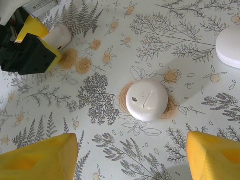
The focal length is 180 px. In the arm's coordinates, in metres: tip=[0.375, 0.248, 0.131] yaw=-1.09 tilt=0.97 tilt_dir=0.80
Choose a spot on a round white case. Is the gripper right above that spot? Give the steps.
Round white case: at (146, 99)
Going straight down, the gripper lands at: (177, 151)
Offset right in the picture ≈ -0.021 m
Offset up in the picture ≈ 0.053 m
Picture right, in the arm's axes = (cos(yaw), sin(yaw)) = (cos(-1.09), sin(-1.09)) = (0.462, -0.887)
Picture up, in the arm's axes = (-sin(yaw), cos(yaw)) = (0.887, 0.462)
Move = offset right * picture right + offset up * picture up = -0.021 * (0.462, -0.887) + 0.053 * (0.887, 0.462) = (0.037, 0.043) m
New position = tip + move = (0.375, 0.248) + (0.037, 0.043) = (0.412, 0.291) m
Distance to move = sqrt(0.037^2 + 0.043^2) = 0.057 m
Lined up (within 0.02 m)? 0.057 >= 0.02, so no
